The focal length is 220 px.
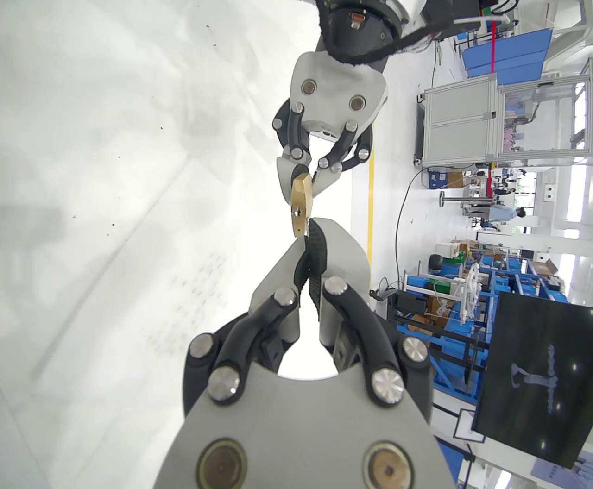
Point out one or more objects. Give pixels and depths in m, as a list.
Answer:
- brass padlock (299, 203): 0.164 m

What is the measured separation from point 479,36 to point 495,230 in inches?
199.68

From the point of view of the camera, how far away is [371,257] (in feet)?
7.303

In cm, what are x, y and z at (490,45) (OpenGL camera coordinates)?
(441.9, 448.2, -465.3)

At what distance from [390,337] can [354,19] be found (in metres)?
0.198

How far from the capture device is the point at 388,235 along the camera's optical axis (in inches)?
97.79

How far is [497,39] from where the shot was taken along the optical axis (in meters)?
4.610

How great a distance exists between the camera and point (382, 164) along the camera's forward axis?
220.9cm

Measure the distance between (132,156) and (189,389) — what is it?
27.0 cm

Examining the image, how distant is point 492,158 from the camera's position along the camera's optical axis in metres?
2.365

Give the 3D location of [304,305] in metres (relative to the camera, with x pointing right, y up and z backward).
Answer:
(0.006, -0.151, -0.472)

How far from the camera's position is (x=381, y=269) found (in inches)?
95.33

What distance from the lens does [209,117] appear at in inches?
11.42

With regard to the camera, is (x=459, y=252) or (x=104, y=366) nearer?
(x=104, y=366)

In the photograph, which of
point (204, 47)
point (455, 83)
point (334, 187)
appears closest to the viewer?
point (204, 47)

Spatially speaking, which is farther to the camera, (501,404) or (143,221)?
(501,404)

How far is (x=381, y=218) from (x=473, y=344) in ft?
4.575

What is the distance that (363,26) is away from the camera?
0.469 ft
